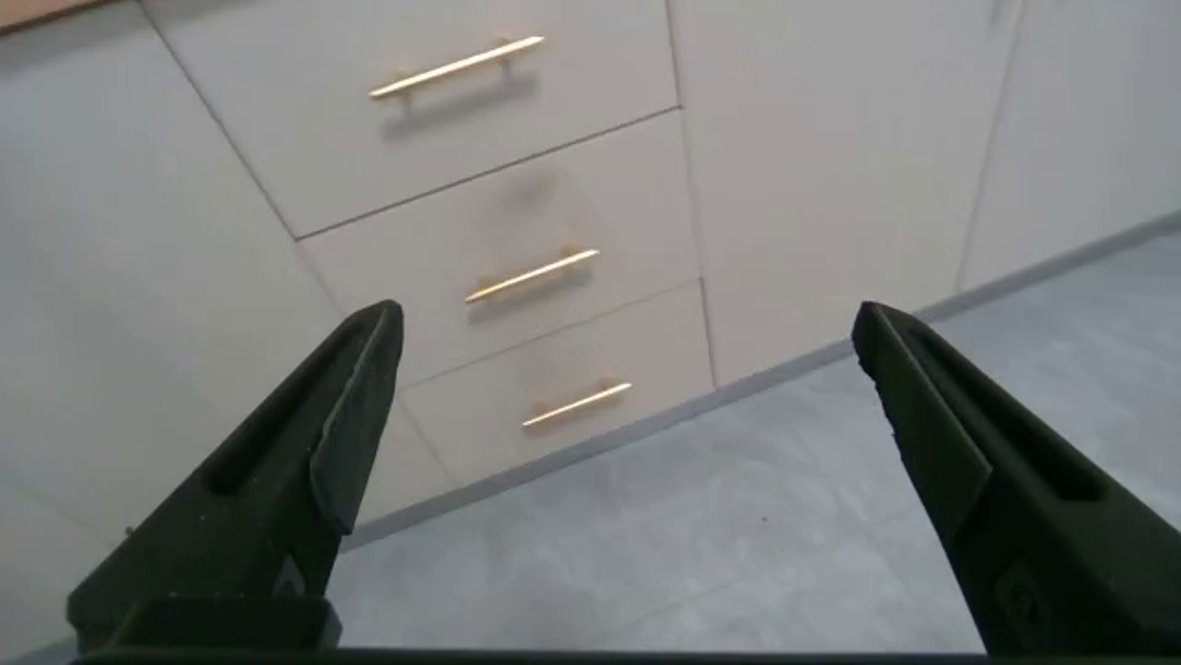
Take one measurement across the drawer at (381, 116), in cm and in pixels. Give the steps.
Actual size ≈ 36.6 cm
Edge pixels: (220, 119), (650, 113)
Size in the image = √((650 - 220)² + (119 - 113)²) = 430 px
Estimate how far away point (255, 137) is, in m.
0.484
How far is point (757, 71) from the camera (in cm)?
58.7
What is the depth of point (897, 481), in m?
0.815
